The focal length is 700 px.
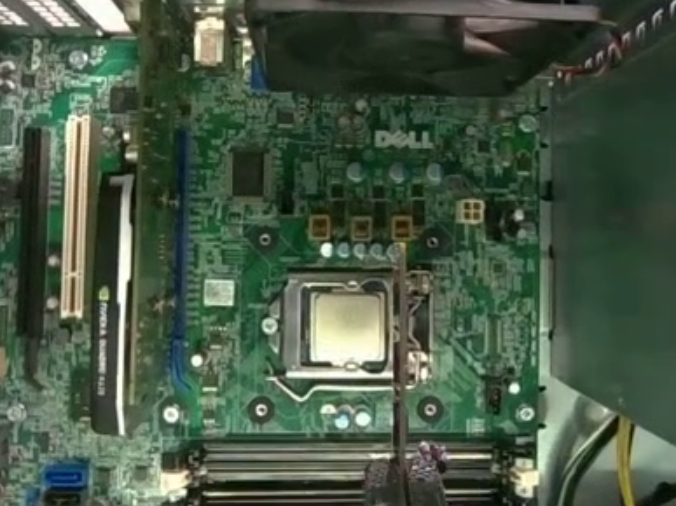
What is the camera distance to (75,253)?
11.53 inches

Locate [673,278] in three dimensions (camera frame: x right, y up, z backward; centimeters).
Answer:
(10.4, -0.8, -21.2)

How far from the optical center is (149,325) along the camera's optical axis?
254mm

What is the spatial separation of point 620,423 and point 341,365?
0.405 ft

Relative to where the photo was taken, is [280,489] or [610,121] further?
[280,489]

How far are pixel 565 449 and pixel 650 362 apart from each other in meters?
0.113

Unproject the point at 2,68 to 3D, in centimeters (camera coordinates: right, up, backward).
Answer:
(-14.7, 8.1, -30.1)

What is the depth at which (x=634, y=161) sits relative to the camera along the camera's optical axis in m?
0.238

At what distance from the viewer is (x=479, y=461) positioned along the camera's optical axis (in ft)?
1.020

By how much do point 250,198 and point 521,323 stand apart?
0.135 m

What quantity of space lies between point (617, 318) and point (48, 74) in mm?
259

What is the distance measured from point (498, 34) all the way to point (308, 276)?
14.0 cm

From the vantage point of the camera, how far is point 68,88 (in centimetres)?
30.6

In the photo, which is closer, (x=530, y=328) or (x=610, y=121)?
(x=610, y=121)

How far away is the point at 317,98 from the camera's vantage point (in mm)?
311

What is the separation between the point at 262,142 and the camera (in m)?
0.310

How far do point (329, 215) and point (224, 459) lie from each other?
0.382ft

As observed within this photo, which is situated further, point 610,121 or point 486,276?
point 486,276

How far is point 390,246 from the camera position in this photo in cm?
30.7

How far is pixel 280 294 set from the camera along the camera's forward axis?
1.010 ft

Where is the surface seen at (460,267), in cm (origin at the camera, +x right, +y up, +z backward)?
(5.5, -0.7, -31.4)
